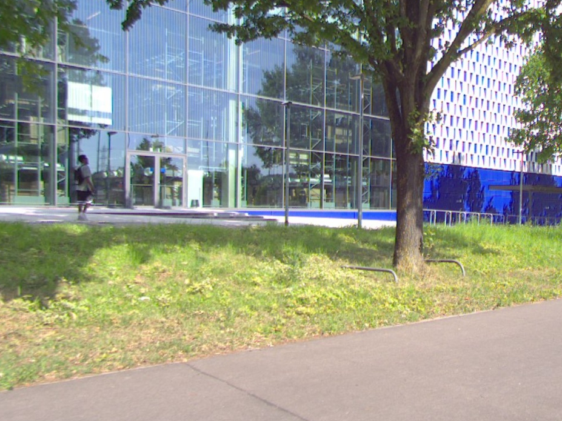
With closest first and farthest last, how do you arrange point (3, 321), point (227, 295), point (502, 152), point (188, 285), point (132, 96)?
point (3, 321), point (227, 295), point (188, 285), point (132, 96), point (502, 152)

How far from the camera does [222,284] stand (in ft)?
29.9

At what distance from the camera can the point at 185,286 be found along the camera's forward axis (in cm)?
900

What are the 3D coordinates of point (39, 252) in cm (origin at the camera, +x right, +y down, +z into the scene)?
(-396, 67, 1054)

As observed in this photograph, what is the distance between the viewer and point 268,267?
34.5ft

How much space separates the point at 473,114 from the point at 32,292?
1429 inches

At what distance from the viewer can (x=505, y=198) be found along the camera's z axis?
4267 centimetres

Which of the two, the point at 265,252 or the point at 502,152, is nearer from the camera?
the point at 265,252

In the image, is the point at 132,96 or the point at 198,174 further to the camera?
the point at 198,174

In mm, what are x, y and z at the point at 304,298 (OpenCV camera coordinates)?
(338, 1182, 8331)

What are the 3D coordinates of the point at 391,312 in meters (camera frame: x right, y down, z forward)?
(1.44, 1.27, 7.65)

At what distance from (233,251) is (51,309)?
4.86 metres

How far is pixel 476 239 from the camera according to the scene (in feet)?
54.3

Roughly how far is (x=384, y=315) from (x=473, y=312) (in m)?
1.43

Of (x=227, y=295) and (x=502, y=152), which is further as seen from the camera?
(x=502, y=152)

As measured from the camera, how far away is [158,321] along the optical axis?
710 centimetres

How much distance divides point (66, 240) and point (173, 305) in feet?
14.4

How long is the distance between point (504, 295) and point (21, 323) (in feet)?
21.9

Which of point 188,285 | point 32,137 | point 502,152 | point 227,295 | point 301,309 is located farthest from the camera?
point 502,152

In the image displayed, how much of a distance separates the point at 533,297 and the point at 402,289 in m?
2.07

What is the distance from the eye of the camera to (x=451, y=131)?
125ft

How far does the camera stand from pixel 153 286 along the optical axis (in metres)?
8.96

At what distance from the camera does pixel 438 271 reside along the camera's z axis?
38.2 ft
